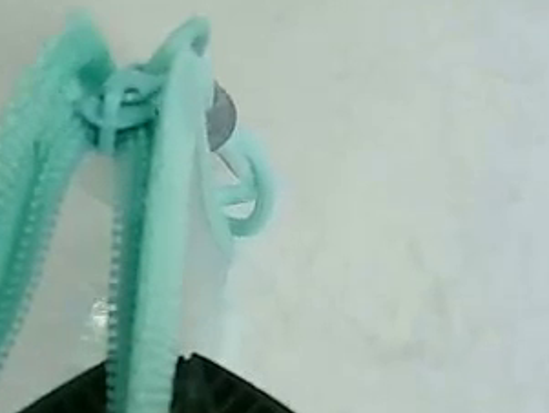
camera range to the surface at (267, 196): 29.1 centimetres.
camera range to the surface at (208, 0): 30.6 centimetres.
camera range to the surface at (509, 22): 30.5 centimetres.
